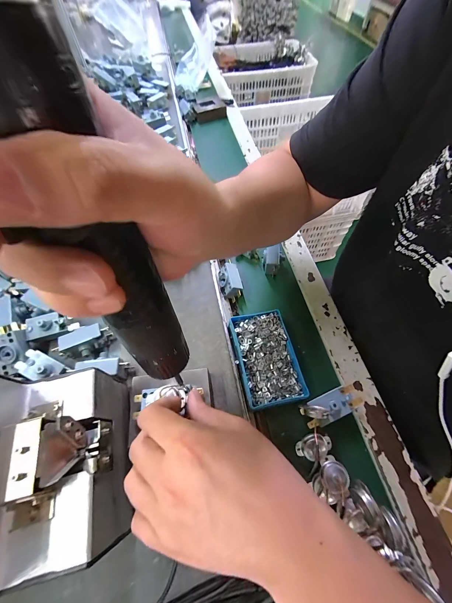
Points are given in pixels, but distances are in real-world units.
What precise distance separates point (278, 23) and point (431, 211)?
8.473ft

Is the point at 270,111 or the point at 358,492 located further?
the point at 270,111

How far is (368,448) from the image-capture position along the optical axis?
27.0 cm

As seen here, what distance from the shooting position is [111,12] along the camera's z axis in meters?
0.640

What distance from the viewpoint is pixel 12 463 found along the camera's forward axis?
15.6 centimetres

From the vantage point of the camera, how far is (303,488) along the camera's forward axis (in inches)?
5.93

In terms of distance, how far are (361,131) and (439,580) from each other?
0.406m

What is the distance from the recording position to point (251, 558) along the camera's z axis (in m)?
0.135

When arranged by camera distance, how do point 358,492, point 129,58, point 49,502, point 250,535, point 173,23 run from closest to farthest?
point 250,535
point 49,502
point 358,492
point 129,58
point 173,23

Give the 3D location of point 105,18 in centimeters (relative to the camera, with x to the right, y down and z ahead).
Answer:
(-31.5, -74.3, 65.0)

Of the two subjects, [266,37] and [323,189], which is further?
[266,37]

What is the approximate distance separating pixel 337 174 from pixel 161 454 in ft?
0.998

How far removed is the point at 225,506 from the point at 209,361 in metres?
0.163

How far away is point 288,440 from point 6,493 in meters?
0.239

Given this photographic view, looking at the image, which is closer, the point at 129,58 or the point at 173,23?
the point at 129,58

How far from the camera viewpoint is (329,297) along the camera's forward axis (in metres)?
0.364

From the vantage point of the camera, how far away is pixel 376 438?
0.273 metres

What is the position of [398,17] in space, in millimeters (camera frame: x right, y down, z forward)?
(135, -221, 193)

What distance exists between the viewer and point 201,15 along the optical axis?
1217 millimetres

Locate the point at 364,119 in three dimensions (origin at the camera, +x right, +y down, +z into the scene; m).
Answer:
(0.125, -0.164, 0.224)

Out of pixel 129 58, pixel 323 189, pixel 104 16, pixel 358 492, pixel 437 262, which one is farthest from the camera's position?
pixel 129 58

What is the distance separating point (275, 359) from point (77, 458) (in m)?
0.220

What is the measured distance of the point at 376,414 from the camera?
285 mm
